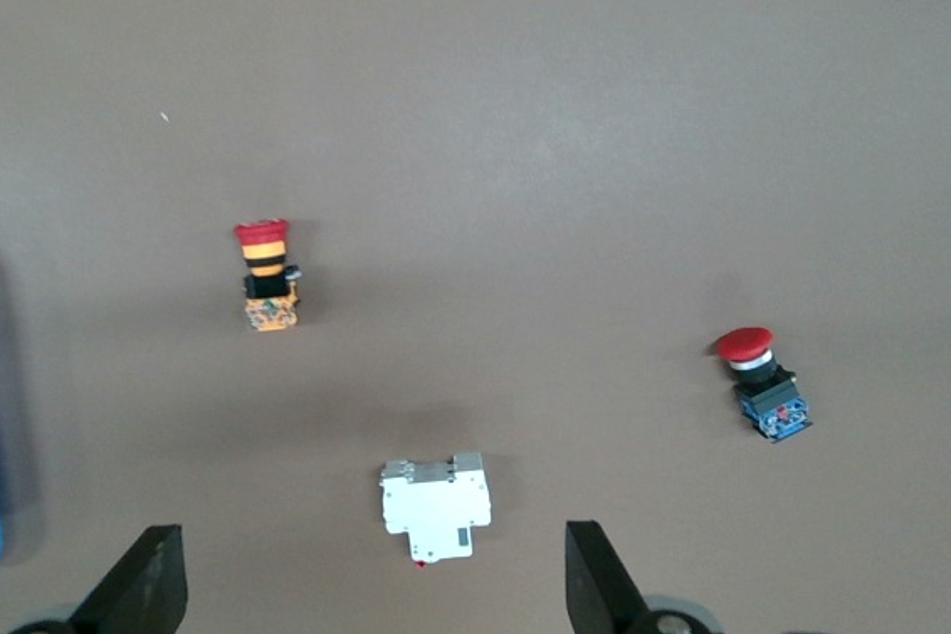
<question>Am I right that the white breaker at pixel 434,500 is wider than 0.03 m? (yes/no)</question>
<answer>Yes</answer>
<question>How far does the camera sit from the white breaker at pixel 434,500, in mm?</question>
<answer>Somewhere near 471 mm.</answer>
